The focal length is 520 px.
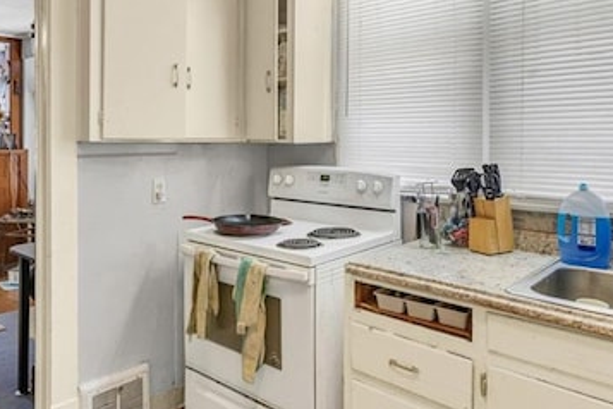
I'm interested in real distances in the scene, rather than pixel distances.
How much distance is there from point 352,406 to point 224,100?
1.53 m

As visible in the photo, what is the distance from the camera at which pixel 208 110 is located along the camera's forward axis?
2544mm

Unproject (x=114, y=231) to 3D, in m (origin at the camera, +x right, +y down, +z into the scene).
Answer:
(-0.88, 0.11, 2.40)

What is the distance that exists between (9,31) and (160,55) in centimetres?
426

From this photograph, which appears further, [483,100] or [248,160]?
[248,160]

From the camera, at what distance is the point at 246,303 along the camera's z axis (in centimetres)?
206

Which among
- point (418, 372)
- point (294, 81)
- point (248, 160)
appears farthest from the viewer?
point (248, 160)

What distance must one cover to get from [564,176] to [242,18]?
5.55 ft

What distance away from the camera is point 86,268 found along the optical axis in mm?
2323

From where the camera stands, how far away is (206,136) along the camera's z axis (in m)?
2.55

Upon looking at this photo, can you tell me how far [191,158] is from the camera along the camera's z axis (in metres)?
2.69

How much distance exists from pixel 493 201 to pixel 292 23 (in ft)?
4.08

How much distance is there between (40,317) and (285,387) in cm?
107

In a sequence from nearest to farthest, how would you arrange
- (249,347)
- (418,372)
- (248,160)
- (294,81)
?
(418,372) < (249,347) < (294,81) < (248,160)

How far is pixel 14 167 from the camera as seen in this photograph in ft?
18.3

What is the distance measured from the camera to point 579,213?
1881 millimetres

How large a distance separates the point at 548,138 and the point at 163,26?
5.50 feet

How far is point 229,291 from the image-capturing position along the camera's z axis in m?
2.23

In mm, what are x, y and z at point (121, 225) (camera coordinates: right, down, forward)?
(-860, 92, 2426)

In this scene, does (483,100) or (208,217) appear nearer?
(483,100)

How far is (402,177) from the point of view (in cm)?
252

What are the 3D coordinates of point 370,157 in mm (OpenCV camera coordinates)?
(321, -248, 2661)
